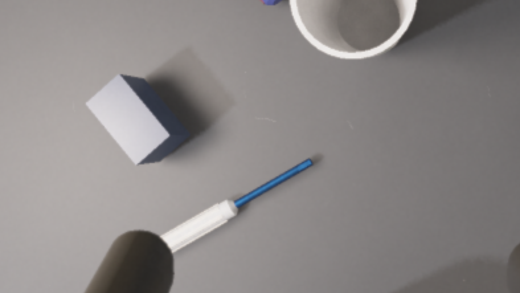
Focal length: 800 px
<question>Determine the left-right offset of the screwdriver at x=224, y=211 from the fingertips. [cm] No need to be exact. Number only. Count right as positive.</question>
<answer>-8</answer>
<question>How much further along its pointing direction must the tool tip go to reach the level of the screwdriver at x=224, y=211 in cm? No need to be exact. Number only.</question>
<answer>35</answer>
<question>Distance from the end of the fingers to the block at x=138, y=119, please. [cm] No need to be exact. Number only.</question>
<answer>38</answer>
